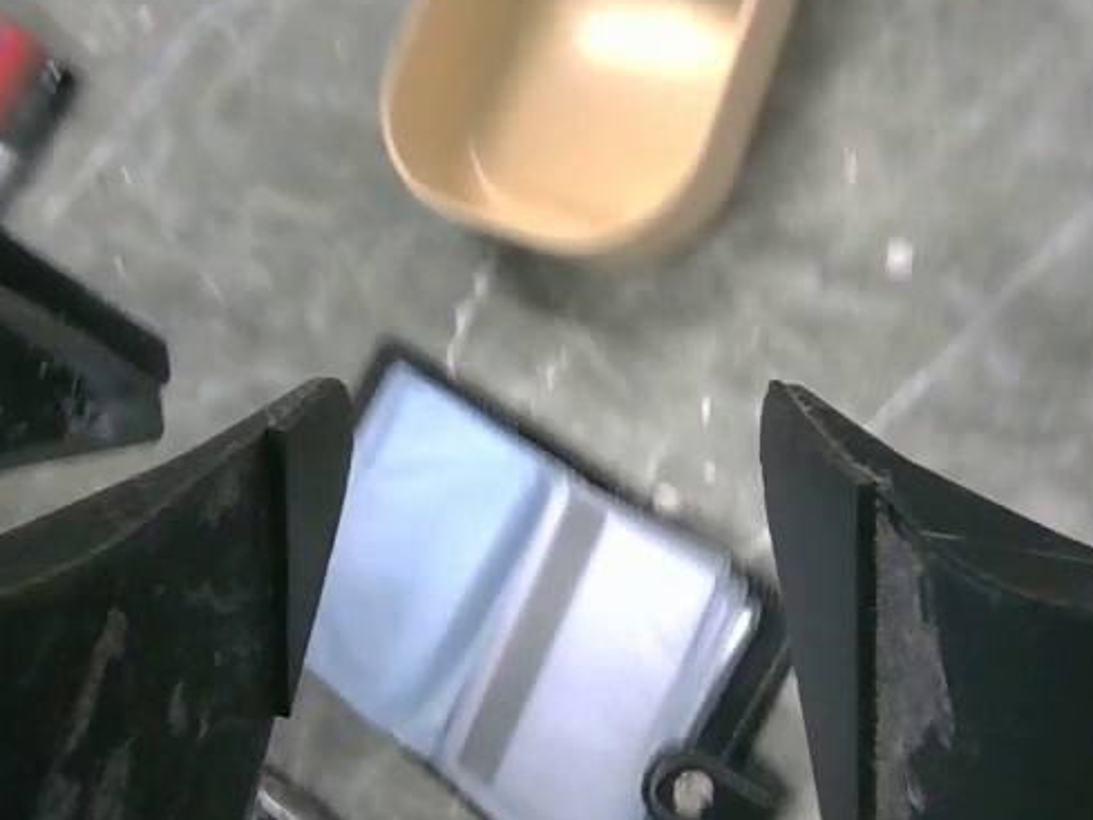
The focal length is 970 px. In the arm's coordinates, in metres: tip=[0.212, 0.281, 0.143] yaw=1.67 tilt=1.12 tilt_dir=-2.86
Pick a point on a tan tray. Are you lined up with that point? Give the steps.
Tan tray: at (582, 65)
Spot straight below the gripper: (746, 449)
Offset right in the image ≈ -0.047 m
Offset up in the image ≈ 0.121 m
Image right, in the arm's axes = (cos(yaw), sin(yaw)) = (cos(1.67), sin(1.67)) = (-0.099, 0.995)
Image up, in the arm's axes = (-sin(yaw), cos(yaw)) = (-0.995, -0.099)
Move = offset right * image right + offset up * image up = -0.047 * (-0.099, 0.995) + 0.121 * (-0.995, -0.099) = (-0.116, -0.059) m
New position = tip + move = (0.212, 0.281) + (-0.116, -0.059) = (0.096, 0.222) m
Length of the move = sqrt((-0.116)^2 + (-0.059)^2) = 0.130 m
Lined up (within 0.02 m)? 0.130 >= 0.02, so no
